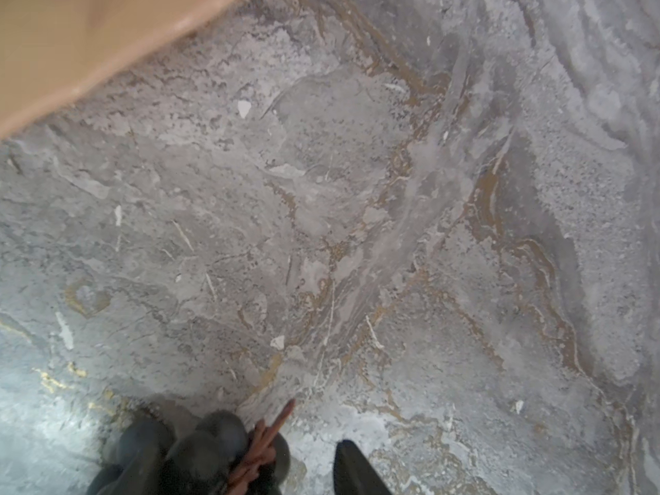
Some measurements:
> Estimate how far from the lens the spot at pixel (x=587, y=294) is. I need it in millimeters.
roughly 227 mm
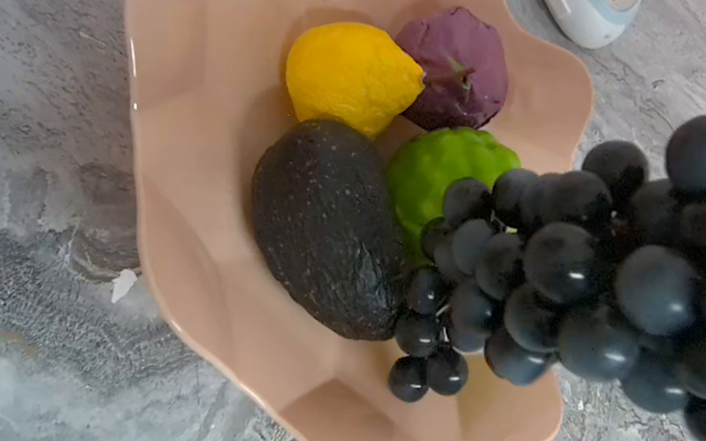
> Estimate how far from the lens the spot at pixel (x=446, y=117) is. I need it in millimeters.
roughly 277 mm
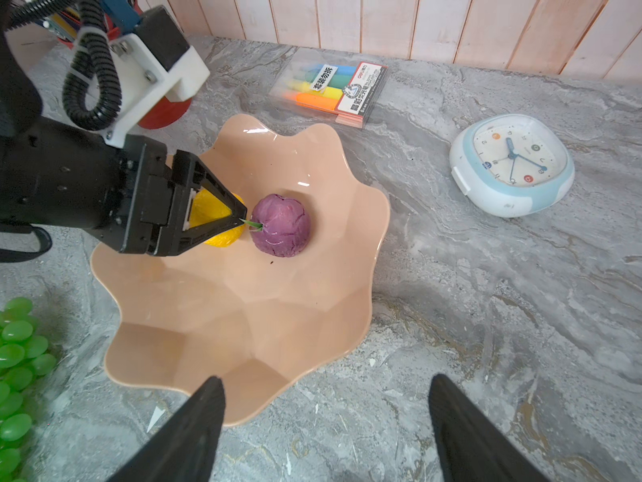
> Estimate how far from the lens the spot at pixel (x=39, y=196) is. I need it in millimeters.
roughly 139 mm
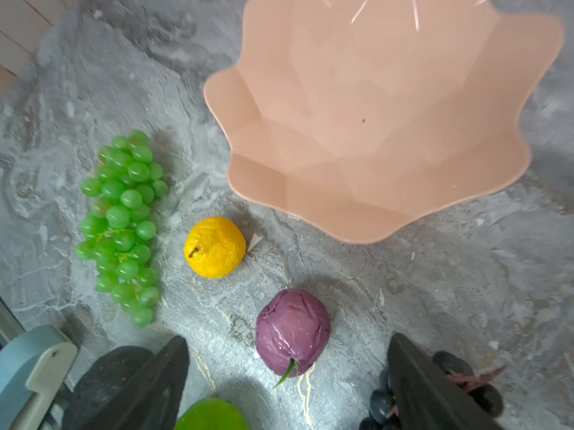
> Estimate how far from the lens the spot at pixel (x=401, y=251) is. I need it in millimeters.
roughly 207 mm
